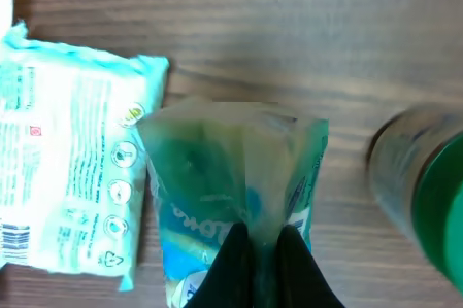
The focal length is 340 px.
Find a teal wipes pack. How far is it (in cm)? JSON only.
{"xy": [75, 92], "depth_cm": 15.0}
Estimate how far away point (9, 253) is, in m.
0.16
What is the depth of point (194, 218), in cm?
10.4
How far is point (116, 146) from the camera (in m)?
0.15
